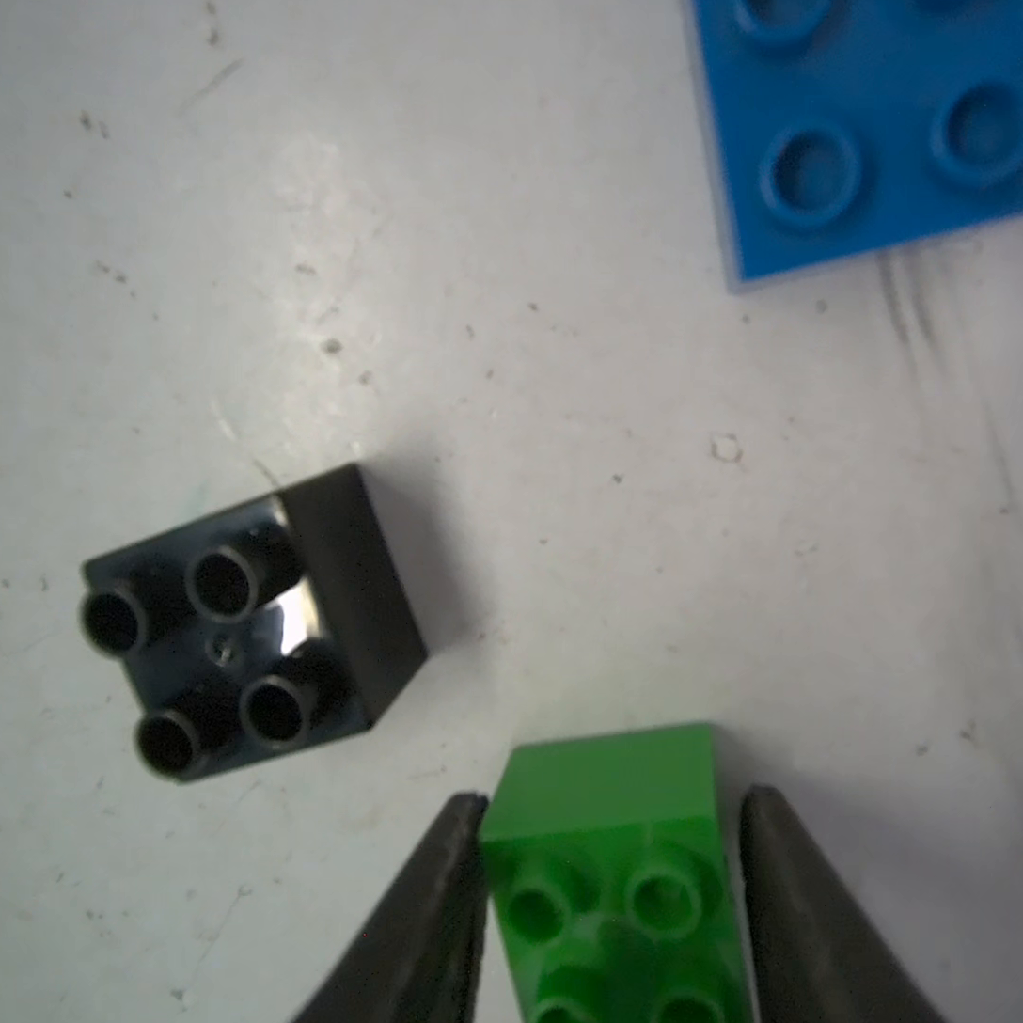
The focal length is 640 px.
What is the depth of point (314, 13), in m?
0.086
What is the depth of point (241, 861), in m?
0.112
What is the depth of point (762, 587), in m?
0.093
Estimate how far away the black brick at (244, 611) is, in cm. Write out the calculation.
True span ≈ 3.0 cm
Edge pixels: (209, 516), (296, 751)
Span in pixels = √((296 - 209)² + (751 - 516)²) = 251 px
Distance from the camera = focal length × true span / span in pixels = 640 × 3.0 / 251 = 7.6 cm
